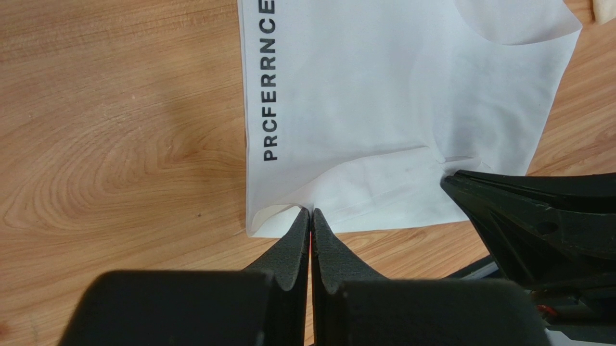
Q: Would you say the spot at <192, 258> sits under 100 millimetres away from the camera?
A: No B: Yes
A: A
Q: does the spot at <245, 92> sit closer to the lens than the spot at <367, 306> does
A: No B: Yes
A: A
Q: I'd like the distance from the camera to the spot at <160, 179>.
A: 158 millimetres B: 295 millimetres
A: A
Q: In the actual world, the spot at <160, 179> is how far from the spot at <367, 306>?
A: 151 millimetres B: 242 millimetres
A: A
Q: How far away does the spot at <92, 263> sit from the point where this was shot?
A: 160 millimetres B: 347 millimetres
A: A
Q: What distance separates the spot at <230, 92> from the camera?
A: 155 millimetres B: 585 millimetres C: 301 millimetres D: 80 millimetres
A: A
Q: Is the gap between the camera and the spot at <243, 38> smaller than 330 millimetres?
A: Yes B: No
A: A
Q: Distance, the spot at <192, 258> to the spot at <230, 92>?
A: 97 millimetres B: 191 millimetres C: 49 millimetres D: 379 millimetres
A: A
